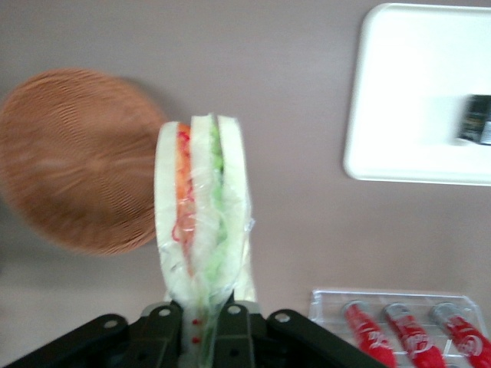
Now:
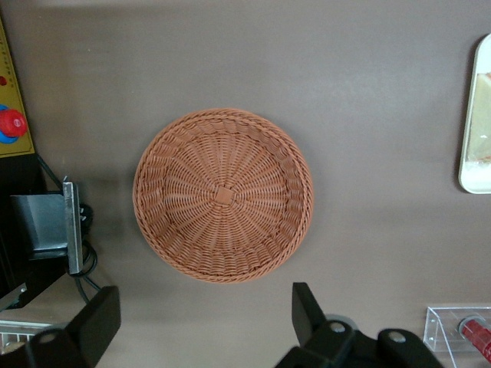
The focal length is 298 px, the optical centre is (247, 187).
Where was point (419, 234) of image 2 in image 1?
[304, 217]
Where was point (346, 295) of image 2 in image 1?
hidden
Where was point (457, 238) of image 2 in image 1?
[343, 223]
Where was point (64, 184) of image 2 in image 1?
out of view
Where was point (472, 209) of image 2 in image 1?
[358, 196]
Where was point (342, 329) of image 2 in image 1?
on the gripper
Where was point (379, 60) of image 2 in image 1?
[260, 28]
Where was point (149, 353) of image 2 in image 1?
[36, 318]
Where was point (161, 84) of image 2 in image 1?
[22, 38]
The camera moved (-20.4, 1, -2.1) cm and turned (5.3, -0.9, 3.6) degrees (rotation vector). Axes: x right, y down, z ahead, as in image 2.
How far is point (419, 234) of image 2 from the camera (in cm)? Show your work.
In image 1: (304, 217)
Lens distortion: small
Without the rotation = (304, 217) rotated by (-5.3, 0.9, -3.6) degrees = (312, 241)
Shift in x = 312 - 419 = -107 px
Pixels from centre = 312 - 247 = 65 px
Depth = (focal length × move right - pixels from centre × move ahead) / shift = (298 × (-20.4) - 65 × (-2.1)) / (-107) = (-6079.2 - (-136.5)) / (-107) = -5942.7 / (-107) = 55.5 cm
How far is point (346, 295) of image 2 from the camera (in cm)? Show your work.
In image 1: hidden, so can't triangulate
Estimated depth ≈ 57.9 cm
